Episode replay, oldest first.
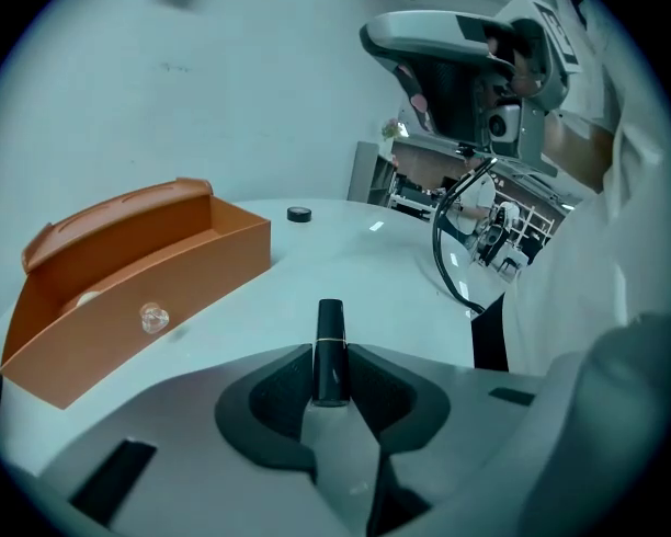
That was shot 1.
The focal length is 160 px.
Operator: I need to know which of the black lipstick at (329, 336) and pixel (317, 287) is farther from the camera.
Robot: Pixel (317, 287).
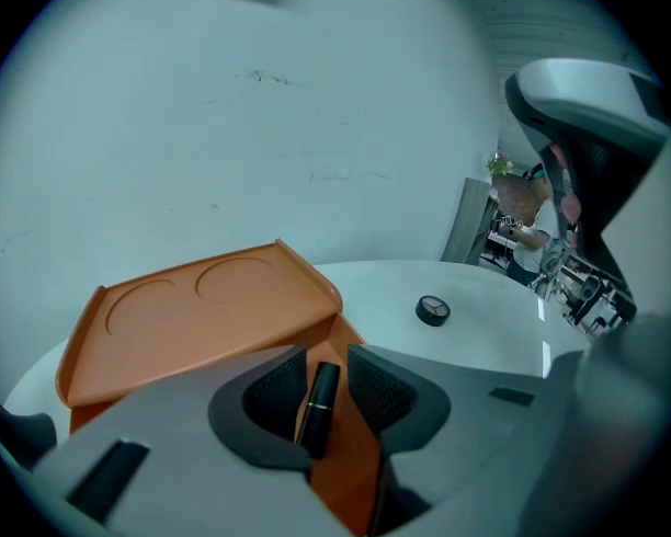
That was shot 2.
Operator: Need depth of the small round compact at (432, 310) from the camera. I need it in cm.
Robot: 21.2 cm.
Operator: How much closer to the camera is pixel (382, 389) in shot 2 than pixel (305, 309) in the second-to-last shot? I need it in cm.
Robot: 6.8 cm.
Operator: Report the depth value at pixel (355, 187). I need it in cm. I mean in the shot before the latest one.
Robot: 96.3 cm.
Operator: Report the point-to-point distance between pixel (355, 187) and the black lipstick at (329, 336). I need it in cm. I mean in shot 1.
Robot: 102.5 cm.
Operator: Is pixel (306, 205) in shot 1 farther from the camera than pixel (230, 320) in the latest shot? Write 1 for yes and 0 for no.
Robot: 1
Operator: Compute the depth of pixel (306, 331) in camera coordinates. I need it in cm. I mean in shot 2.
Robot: 13.3 cm.
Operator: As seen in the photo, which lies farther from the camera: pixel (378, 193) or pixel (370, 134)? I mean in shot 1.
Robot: Pixel (378, 193).
